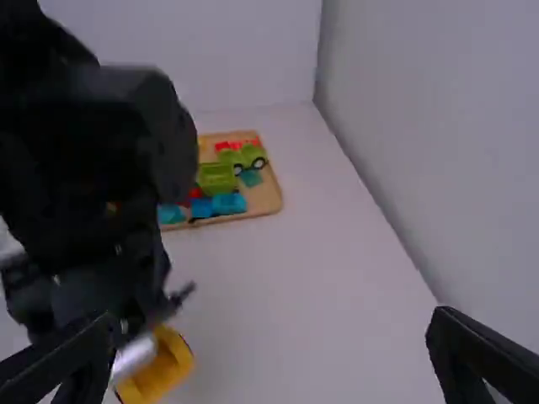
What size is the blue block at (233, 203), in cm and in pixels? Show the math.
Real size ≈ 5.7 cm
Edges: (213, 205), (246, 202)
Apparent size = sqrt((246 - 213)^2 + (205 - 202)^2) = 33 px
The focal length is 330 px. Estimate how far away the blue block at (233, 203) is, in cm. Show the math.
Distance from the camera = focal length * real size / apparent size = 330 * 5.7 / 33 = 57.0 cm
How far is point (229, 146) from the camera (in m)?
0.689
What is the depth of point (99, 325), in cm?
8.7
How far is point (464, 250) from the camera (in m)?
0.437
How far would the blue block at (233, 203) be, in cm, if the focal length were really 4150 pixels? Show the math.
Distance from the camera = focal length * real size / apparent size = 4150 * 5.7 / 33 = 716.8 cm
